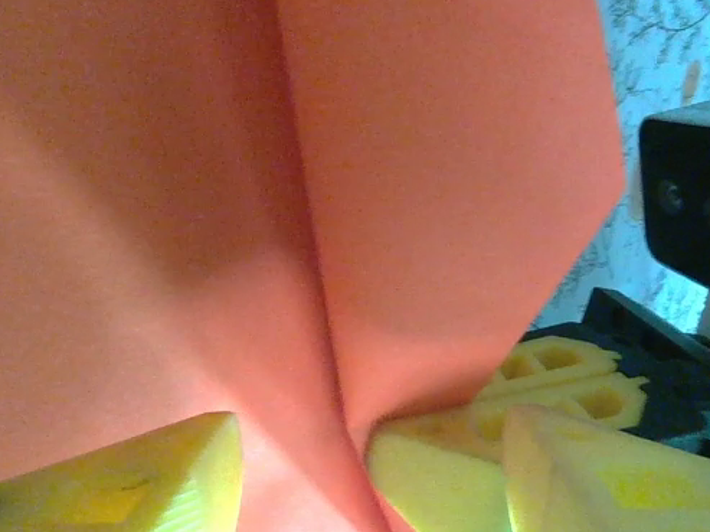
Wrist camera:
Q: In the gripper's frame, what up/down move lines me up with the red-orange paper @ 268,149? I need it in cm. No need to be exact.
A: Up by 4 cm.
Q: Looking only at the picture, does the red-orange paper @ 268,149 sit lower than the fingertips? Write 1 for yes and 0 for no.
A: 0.
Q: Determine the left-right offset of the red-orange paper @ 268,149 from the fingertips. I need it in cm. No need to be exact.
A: Left by 2 cm.
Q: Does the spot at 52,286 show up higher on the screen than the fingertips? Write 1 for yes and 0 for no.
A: 1.
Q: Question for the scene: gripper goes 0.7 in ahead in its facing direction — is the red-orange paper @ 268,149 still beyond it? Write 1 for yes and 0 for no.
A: 1
